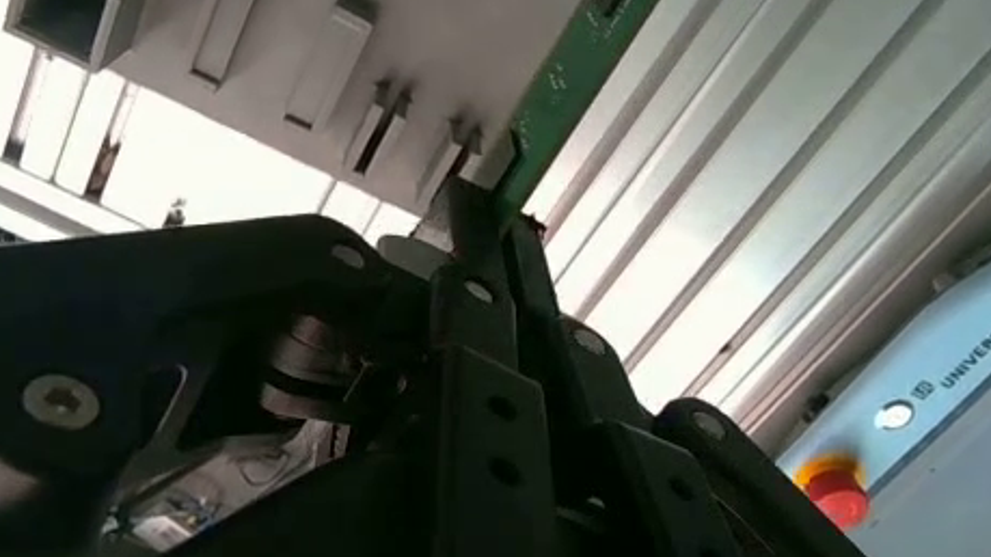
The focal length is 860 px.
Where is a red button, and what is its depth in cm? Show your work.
Location: (834, 488)
Edges: (820, 474), (862, 520)
Size in pixels = √((862 − 820)² + (520 − 474)²) = 62 px
Actual size ≈ 3.1 cm
Distance from the camera = focal length × actual size / size in pixels = 860 × 3.1 / 62 = 43.0 cm
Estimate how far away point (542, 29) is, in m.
0.353
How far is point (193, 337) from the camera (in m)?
0.095
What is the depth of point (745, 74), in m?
0.365
